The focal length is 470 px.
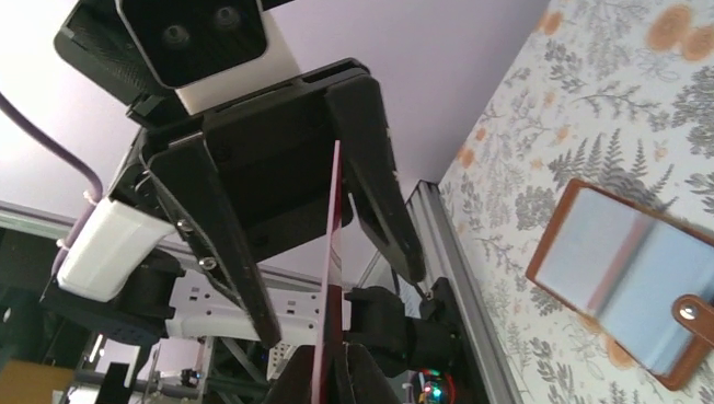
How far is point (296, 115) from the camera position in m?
0.18

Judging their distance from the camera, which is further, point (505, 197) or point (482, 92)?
point (482, 92)

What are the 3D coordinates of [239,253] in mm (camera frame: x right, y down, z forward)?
(-37, 16, 146)

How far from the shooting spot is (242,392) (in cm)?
340.0

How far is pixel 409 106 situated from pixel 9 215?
27.39 inches

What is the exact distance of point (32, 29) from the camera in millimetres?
584

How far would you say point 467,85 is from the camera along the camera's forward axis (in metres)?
0.71

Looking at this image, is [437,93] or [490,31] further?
[437,93]

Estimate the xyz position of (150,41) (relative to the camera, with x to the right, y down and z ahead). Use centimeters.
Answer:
(-6.6, -5.1, 14.6)

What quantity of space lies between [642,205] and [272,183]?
13.22 inches

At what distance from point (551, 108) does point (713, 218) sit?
23.2cm

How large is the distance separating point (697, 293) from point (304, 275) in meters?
0.69

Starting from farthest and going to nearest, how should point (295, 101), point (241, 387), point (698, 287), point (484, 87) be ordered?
point (241, 387), point (484, 87), point (698, 287), point (295, 101)

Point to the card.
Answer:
(333, 250)

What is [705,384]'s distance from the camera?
12.62 inches

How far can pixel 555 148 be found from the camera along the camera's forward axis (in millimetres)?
521

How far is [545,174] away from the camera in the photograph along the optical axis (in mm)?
524

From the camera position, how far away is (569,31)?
1.802 ft
